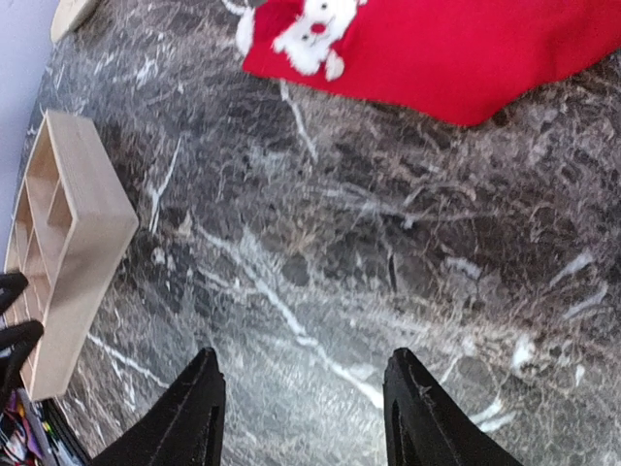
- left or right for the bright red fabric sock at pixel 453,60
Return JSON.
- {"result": "right"}
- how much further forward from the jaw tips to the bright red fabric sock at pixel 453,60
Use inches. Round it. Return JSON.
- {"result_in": 3}
